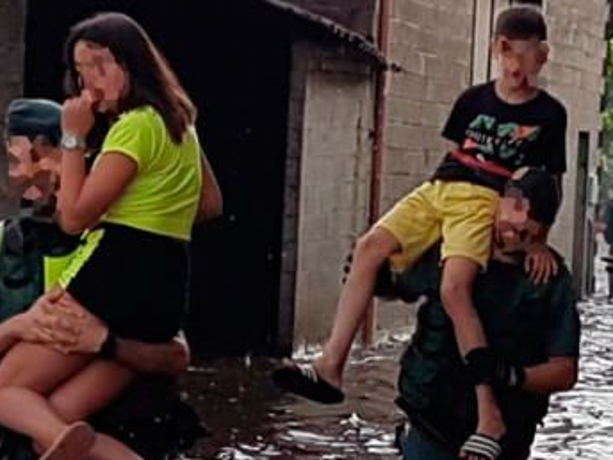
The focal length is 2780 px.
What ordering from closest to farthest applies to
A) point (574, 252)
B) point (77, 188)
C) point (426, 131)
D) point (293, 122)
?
point (77, 188) → point (293, 122) → point (426, 131) → point (574, 252)

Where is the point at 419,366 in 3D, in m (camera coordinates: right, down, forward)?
(0.36, 0.44, 8.89)

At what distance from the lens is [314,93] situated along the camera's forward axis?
71.4 feet

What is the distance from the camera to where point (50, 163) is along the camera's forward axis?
744 cm

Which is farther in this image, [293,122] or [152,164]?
[293,122]

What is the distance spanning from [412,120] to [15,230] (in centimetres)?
1784

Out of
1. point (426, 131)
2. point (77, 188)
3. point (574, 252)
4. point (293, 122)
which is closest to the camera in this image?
point (77, 188)

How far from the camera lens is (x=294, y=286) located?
21.6m

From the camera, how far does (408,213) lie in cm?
918

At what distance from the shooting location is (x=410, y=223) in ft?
30.1

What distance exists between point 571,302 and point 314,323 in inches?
529

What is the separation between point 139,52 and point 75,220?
51 cm

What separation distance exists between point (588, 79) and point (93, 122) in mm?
27268

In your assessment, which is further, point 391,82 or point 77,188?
point 391,82

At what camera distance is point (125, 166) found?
23.8 ft

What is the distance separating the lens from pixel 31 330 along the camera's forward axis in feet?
23.8

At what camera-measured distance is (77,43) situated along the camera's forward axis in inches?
292

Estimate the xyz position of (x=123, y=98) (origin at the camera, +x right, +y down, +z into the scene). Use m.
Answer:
(-0.48, -0.35, 7.40)

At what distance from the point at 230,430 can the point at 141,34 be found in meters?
8.52

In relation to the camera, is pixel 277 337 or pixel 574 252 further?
pixel 574 252

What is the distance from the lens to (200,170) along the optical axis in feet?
25.0

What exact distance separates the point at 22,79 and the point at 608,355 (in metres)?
8.66

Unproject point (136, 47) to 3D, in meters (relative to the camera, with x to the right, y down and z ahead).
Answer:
(-0.45, -0.48, 7.39)
